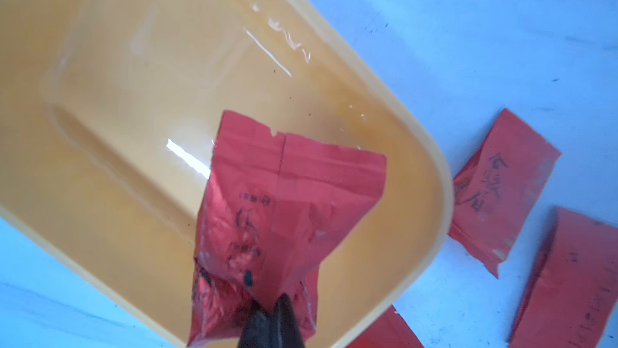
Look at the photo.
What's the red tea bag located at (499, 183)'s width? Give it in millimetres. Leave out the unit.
56
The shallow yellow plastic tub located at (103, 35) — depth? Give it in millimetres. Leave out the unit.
197
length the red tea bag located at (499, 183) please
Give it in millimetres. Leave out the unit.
99
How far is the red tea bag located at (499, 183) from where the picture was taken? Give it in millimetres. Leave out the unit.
184
